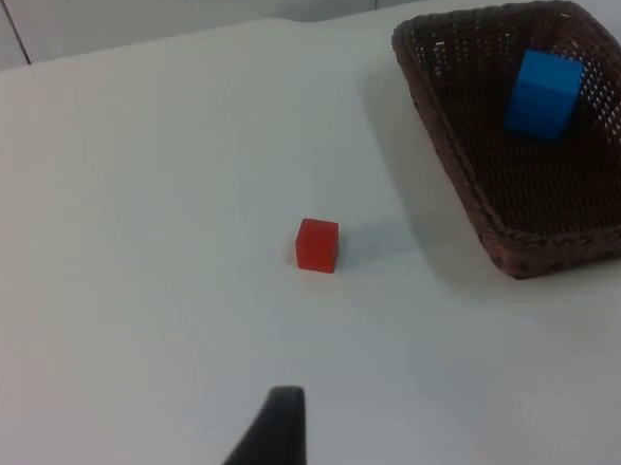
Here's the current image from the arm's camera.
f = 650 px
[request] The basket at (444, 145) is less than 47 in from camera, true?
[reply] yes
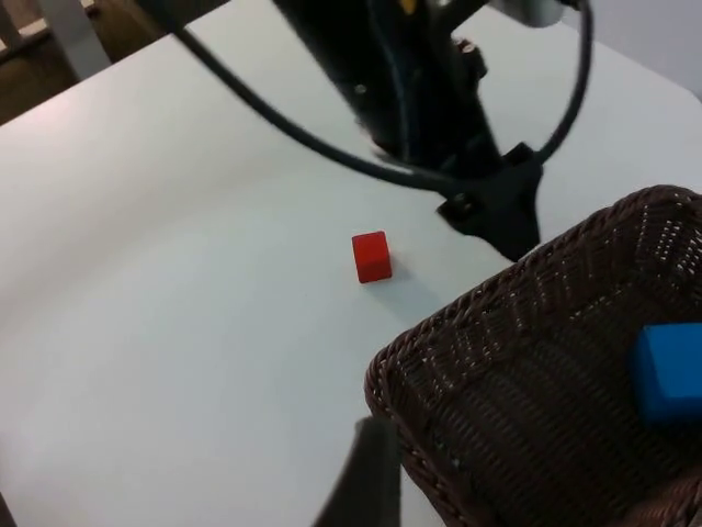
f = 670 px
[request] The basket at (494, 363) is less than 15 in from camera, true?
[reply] no
